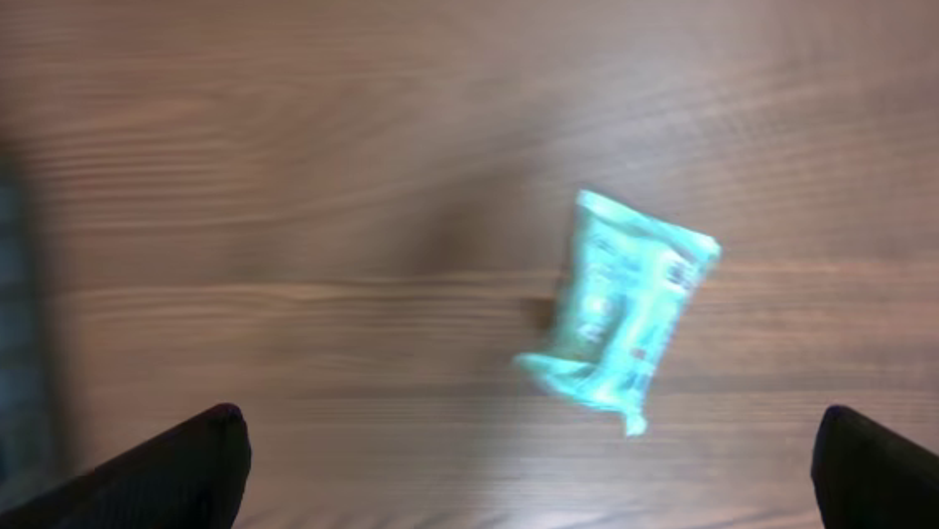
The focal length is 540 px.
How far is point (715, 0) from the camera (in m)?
0.32
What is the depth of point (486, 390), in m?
0.35
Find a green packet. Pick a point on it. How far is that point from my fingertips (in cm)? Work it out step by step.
Where the fingertips would meet: pixel (516, 436), depth ≈ 9.5 cm
Green packet: pixel (644, 260), depth ≈ 32.1 cm
Forward = object depth − fingertip depth = 32.1 − 9.5 = 22.6 cm
Right of the fingertips ≈ 7.3 cm
Down from the fingertips ≈ -2.5 cm
Total distance = √(forward² + right² + down²) = √(22.6² + 7.3² + (-2.5)²) = 23.9 cm
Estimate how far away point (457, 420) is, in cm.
35.2
